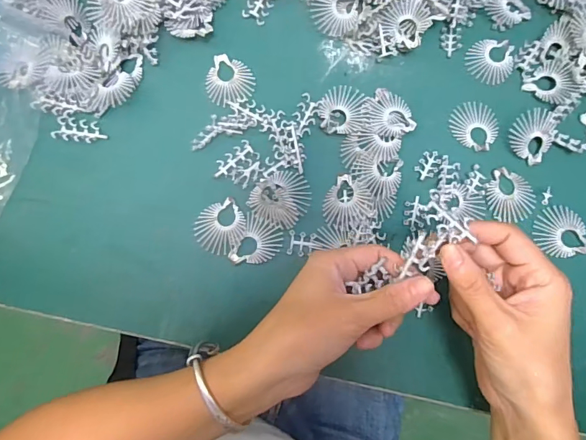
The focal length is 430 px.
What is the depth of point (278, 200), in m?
0.344
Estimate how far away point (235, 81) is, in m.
0.361
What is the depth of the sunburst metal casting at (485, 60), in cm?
37.5
